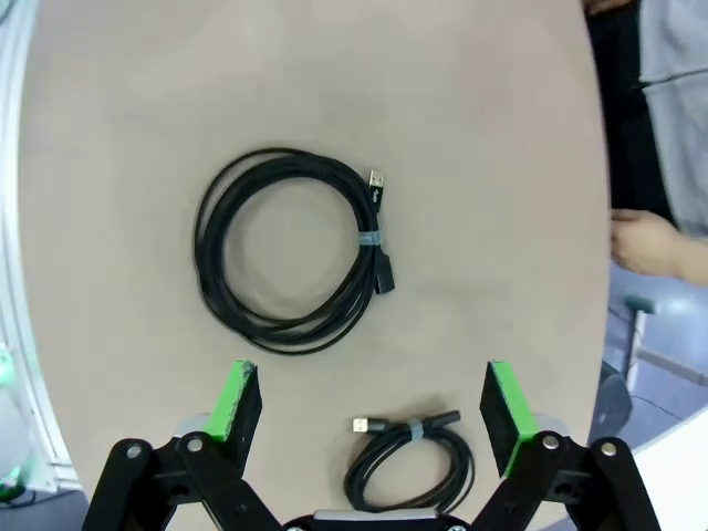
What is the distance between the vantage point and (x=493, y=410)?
0.122m

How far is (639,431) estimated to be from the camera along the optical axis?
1581 millimetres

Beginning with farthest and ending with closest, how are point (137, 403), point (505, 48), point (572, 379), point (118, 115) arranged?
1. point (572, 379)
2. point (505, 48)
3. point (137, 403)
4. point (118, 115)

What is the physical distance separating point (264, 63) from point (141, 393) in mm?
303

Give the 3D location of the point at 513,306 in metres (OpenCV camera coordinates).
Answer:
(0.153, 0.031, 0.366)

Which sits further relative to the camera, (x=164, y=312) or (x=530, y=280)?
(x=530, y=280)

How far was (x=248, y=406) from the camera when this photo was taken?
122 millimetres

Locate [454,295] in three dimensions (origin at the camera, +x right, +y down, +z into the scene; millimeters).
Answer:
(88, 19, 351)

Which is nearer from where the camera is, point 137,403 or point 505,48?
point 137,403

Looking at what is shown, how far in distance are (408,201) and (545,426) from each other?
0.838 feet

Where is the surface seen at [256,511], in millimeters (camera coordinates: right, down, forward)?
(-21, 50, 71)

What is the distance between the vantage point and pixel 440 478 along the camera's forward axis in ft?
1.247

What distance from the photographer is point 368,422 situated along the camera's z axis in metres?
0.347

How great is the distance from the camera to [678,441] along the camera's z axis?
49.9 centimetres

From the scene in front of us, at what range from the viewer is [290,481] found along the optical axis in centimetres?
34.6

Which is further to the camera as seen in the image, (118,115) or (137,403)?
(137,403)

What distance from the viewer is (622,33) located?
15.51 inches

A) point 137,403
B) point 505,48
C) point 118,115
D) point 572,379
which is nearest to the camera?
point 118,115

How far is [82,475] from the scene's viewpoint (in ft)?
0.995

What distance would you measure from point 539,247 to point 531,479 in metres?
0.325

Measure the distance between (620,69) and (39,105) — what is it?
67.8 centimetres

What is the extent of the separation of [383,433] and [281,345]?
12.5cm

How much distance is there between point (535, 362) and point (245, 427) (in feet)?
1.149
